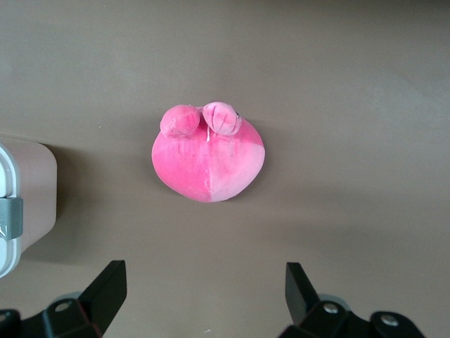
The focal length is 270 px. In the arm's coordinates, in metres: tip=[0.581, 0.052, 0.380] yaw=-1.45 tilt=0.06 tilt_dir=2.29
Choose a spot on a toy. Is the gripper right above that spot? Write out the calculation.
Toy: at (208, 153)
Where the gripper would land: (225, 183)
Offset right in the image ≈ -0.023 m
Offset up in the image ≈ 0.049 m
Image right, in the arm's axes = (cos(yaw), sin(yaw)) = (cos(-1.45), sin(-1.45)) = (0.121, -0.993)
Image up, in the arm's axes = (-sin(yaw), cos(yaw)) = (0.993, 0.121)
Move = offset right * image right + offset up * image up = -0.023 * (0.121, -0.993) + 0.049 * (0.993, 0.121) = (0.046, 0.029) m
Target = tip + move = (0.581, 0.052) + (0.046, 0.029) = (0.627, 0.081) m
Distance to move = sqrt(0.046^2 + 0.029^2) = 0.054 m
Lined up (within 0.02 m)? 0.054 >= 0.02, so no
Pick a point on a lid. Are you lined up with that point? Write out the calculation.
Lid: at (11, 203)
Where the gripper would land: (225, 183)
Offset right in the image ≈ -0.316 m
Offset up in the image ≈ -0.021 m
Image right, in the arm's axes = (cos(yaw), sin(yaw)) = (cos(-1.45), sin(-1.45)) = (0.121, -0.993)
Image up, in the arm's axes = (-sin(yaw), cos(yaw)) = (0.993, 0.121)
Move = offset right * image right + offset up * image up = -0.316 * (0.121, -0.993) + (-0.021) * (0.993, 0.121) = (-0.059, 0.311) m
Target = tip + move = (0.581, 0.052) + (-0.059, 0.311) = (0.522, 0.363) m
Distance to move = sqrt((-0.059)^2 + 0.311^2) = 0.317 m
Lined up (within 0.02 m)? 0.317 >= 0.02, so no
